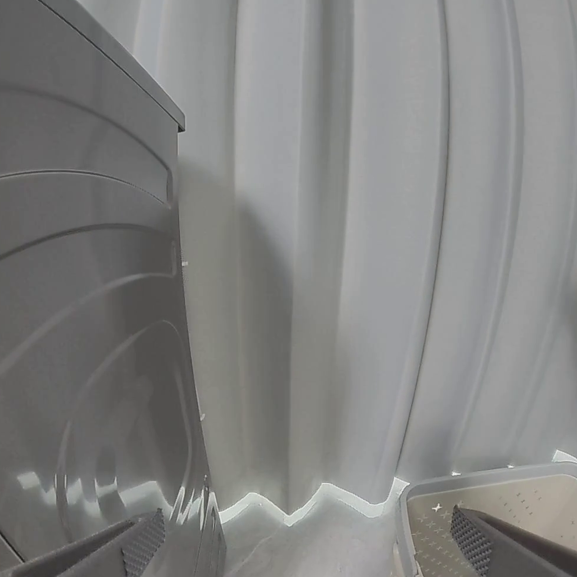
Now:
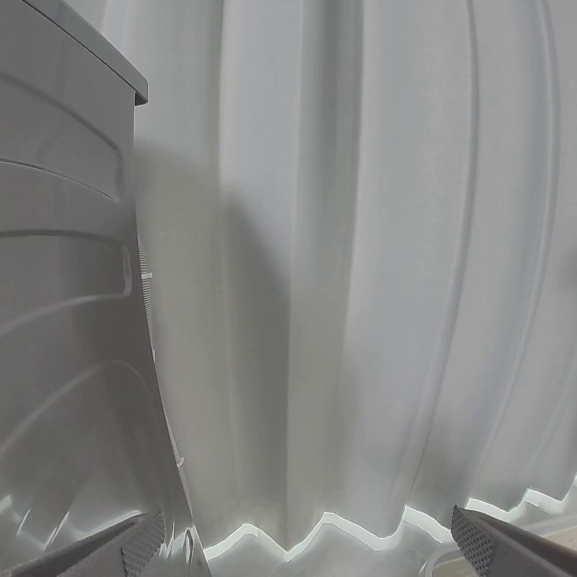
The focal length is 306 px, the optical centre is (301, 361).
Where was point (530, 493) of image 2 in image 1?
[510, 467]
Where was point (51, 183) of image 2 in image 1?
[136, 196]
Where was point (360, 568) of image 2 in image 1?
[353, 530]
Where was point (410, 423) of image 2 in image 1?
[395, 395]
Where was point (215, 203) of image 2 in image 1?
[231, 209]
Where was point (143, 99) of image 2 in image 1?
[182, 128]
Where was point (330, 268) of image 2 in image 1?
[325, 263]
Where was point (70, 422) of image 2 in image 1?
[142, 358]
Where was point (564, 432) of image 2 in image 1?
[541, 412]
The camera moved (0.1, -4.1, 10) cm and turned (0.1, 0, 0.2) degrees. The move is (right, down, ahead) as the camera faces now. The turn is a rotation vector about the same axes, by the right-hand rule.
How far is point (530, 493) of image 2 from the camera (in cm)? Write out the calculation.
Same point in image 1: (510, 467)
Lens distortion: too large to triangulate
Estimated depth ≈ 75.0 cm
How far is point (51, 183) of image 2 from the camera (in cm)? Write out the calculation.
Same point in image 1: (136, 196)
Lens distortion: too large to triangulate
Estimated depth ≈ 13.4 cm
